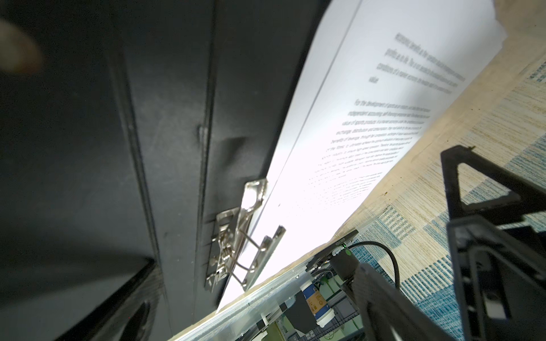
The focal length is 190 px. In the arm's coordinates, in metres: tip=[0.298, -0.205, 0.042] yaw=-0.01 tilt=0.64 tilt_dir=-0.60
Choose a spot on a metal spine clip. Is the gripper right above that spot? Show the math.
Metal spine clip: pixel (236, 241)
Spot straight below the gripper: (235, 225)
Gap right in the image ≈ -0.002 m
Gap up in the image ≈ -0.019 m
Image right, in the arm's axes = (cos(yaw), sin(yaw)) = (cos(-0.01), sin(-0.01)) = (1.000, -0.010)
Image up, in the arm's axes = (-sin(yaw), cos(yaw)) = (0.010, 1.000)
Move = gap right × image right + gap up × image up = -0.002 × (1.000, -0.010) + (-0.019) × (0.010, 1.000) = (-0.002, -0.019) m
Goal = tip + move = (0.298, -0.205) + (-0.002, -0.019) = (0.296, -0.224) m
Length of the move = √((-0.002)² + (-0.019)²) = 0.019 m
Lined up (within 0.02 m)? 0.019 < 0.02, so yes
